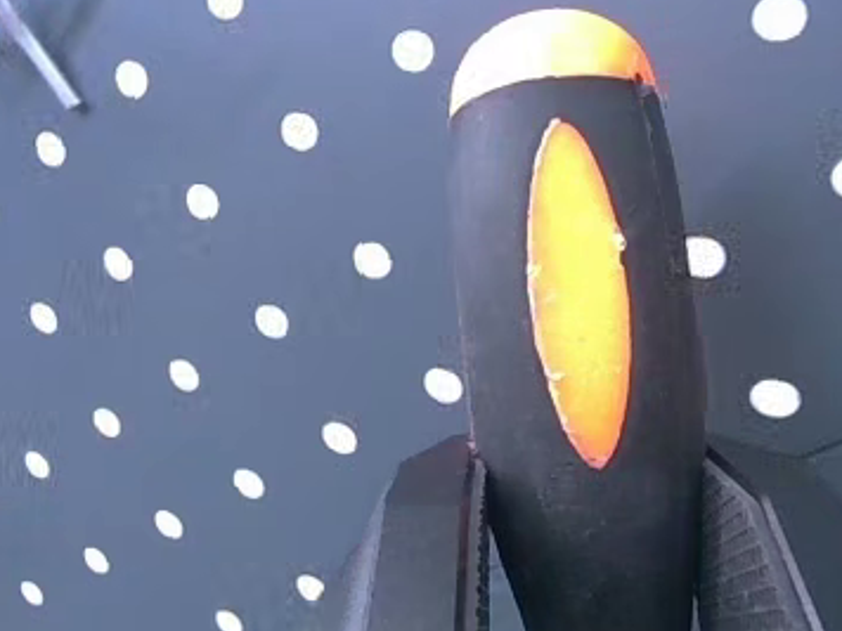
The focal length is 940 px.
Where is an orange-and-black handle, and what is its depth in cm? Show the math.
Position in the image: (580, 445)
Edges: (484, 460), (703, 436)
Size in the image = sqrt((703 - 484)^2 + (460 - 436)^2) = 220 px
True size ≈ 2.0 cm
Depth = focal length * true size / size in the image = 940 * 2.0 / 220 = 8.5 cm
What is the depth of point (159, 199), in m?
0.17
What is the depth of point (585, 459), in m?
0.08
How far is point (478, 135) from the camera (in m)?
0.09
